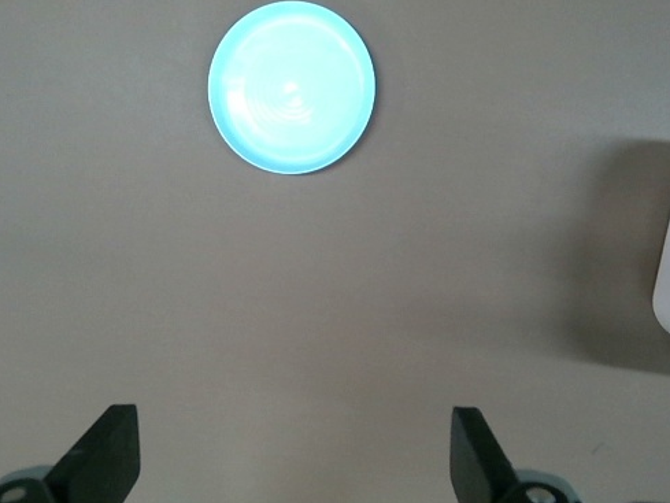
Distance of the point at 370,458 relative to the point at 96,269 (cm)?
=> 40.8
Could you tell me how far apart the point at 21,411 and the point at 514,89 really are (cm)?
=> 72.6
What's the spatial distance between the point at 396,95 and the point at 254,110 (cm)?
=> 16.1
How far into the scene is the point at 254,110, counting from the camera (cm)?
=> 59.6
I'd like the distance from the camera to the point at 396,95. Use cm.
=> 58.6
